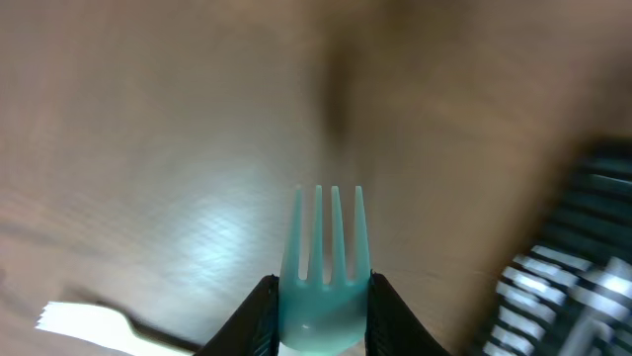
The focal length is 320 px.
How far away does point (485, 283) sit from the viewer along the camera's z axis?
9.27 inches

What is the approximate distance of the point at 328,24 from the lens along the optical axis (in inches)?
7.70

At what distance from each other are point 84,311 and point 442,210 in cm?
25.8

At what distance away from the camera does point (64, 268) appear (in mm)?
215

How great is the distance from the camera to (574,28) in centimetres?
20.4

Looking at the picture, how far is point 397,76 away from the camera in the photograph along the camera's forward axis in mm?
204

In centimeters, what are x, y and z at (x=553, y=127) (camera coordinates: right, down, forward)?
(16.0, -3.5, 21.6)

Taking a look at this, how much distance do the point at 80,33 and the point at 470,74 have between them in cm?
24.1

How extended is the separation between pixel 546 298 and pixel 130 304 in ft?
0.940

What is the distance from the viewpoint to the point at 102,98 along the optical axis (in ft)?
0.643

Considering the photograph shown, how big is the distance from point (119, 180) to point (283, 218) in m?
0.109

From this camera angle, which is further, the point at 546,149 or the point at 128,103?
the point at 546,149

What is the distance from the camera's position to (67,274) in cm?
21.6

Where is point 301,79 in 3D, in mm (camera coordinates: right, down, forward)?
(-10, -62, 201)

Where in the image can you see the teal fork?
(326, 287)

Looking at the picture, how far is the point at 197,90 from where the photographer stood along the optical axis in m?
0.198

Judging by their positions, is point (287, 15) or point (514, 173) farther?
point (514, 173)
